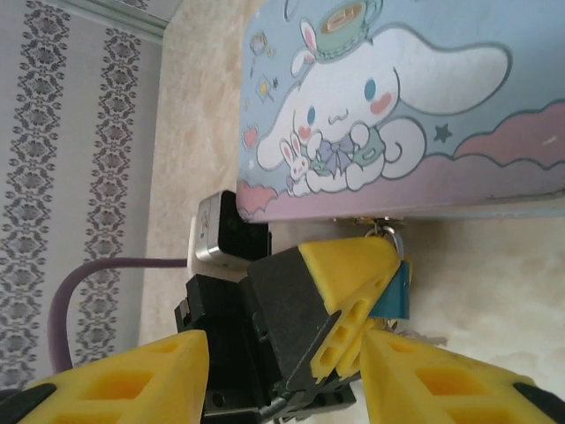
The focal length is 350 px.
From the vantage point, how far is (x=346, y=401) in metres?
0.182

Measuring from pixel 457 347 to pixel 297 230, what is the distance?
0.146 m

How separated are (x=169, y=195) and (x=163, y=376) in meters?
0.559

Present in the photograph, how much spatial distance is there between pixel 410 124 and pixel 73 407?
0.113m

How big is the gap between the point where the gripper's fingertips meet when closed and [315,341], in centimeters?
4.3

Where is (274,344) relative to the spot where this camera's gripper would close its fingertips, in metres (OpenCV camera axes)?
(-0.004, 0.018, 0.051)

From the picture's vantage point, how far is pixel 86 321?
0.684 metres

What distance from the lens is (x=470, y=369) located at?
0.068m

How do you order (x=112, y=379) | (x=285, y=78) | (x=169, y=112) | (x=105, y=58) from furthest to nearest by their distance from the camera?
(x=105, y=58) > (x=169, y=112) > (x=285, y=78) > (x=112, y=379)

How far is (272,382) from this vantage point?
0.148m

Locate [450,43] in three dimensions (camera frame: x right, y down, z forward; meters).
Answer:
(0.050, -0.051, 0.103)

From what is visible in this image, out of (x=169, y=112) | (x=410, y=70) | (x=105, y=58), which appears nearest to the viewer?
(x=410, y=70)

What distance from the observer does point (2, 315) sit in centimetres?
61.1

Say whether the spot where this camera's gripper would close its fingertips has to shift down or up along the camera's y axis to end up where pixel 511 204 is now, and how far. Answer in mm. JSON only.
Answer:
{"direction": "up", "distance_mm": 38}

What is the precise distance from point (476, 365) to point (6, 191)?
0.770m

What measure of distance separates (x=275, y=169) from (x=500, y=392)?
0.447 feet

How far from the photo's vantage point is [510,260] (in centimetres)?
15.2

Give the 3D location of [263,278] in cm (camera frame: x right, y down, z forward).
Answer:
(-0.9, 2.9, 16.1)

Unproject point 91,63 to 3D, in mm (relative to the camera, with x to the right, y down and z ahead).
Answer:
(-388, -310, 697)

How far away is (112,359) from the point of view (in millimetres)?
73

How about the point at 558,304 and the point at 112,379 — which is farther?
the point at 558,304

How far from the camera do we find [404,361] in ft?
0.235

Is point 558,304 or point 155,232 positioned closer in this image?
point 558,304

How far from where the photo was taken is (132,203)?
737 mm

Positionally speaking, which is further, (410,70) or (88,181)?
(88,181)

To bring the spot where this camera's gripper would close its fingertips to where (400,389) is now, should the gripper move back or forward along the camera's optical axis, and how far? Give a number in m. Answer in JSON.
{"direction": "back", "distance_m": 0.030}

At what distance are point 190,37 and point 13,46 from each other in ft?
1.121
